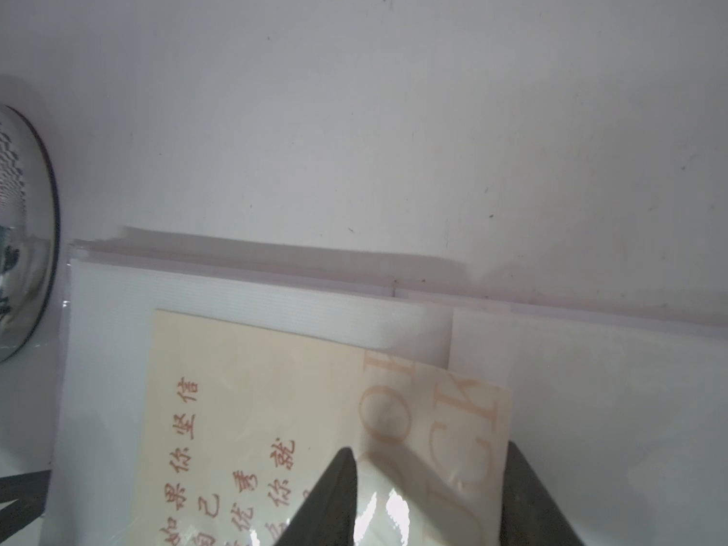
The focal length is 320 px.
**Which way is the partly inserted peach card from the gripper, left or right?**
Left!

**Please estimate how far the partly inserted peach card lies ahead of the gripper tips along its pointing axis. Use millimetres.**
Still 27 millimetres.

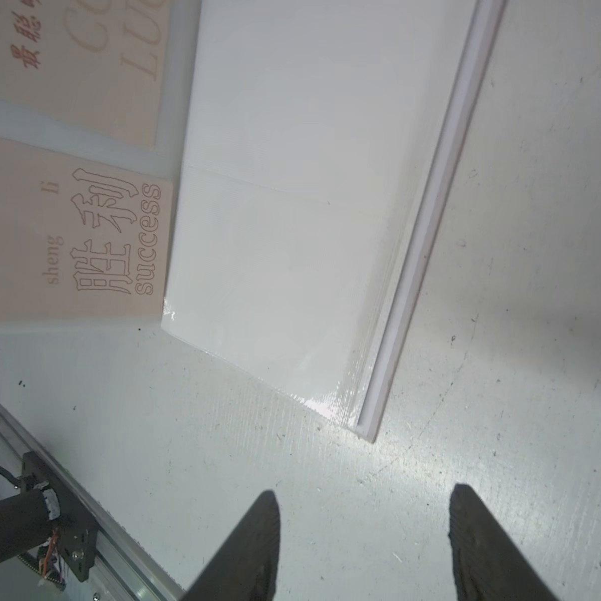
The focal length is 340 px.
**Which way is the cream-peach rectangular paper card located at (66, 57) from the gripper, left or right?**
Left!

**Please estimate how far the cream-peach rectangular paper card located at (66, 57) lies ahead of the gripper tips along its pointing axis. Use millimetres.**
Still 181 millimetres.

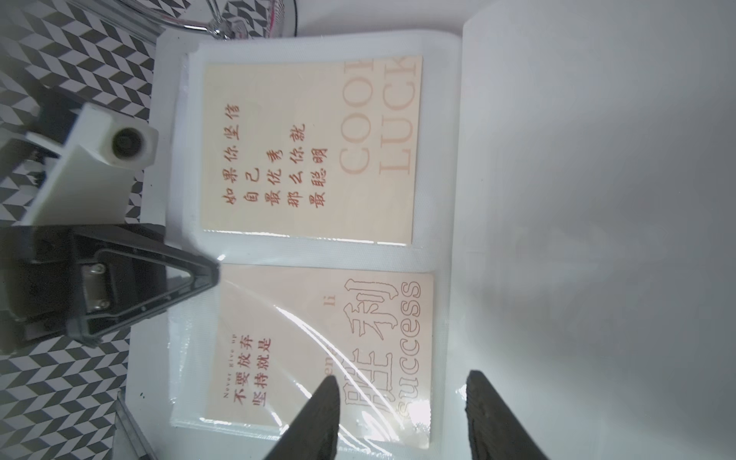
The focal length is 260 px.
**Which way is the partly inserted peach card located at (310, 323) from the gripper, left or right?**
Left!

**Please estimate how far the partly inserted peach card located at (310, 323) lies ahead of the gripper tips along its pointing axis. Use millimetres.**
Still 66 millimetres.

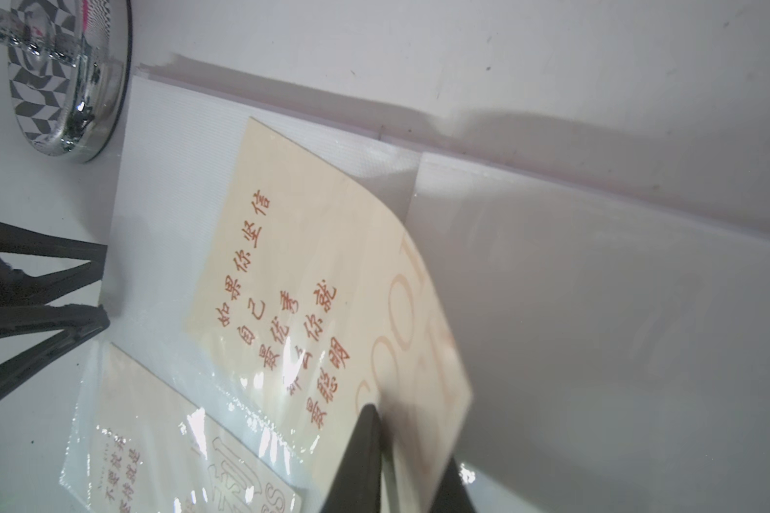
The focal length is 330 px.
**Which way is the cream card located at (167, 462) from the gripper, left or right?**
Left!

**Please estimate how far the cream card located at (167, 462) lies ahead of the gripper tips along its pointing axis. Use millimetres.**
Still 40 millimetres.

